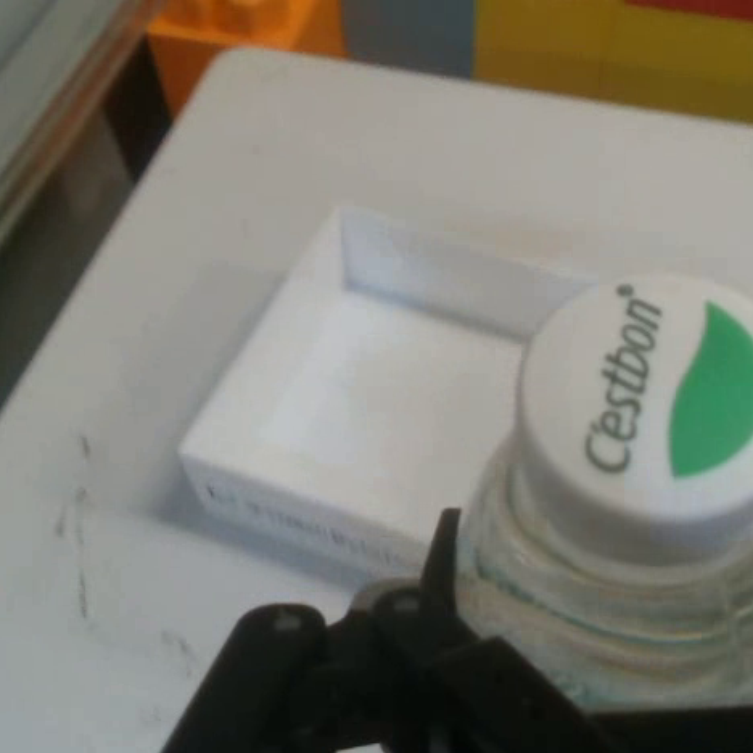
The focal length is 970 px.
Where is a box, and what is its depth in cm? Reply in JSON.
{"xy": [356, 419], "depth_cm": 62.7}
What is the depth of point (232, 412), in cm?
57.0
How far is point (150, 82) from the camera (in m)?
1.22
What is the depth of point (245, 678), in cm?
11.8
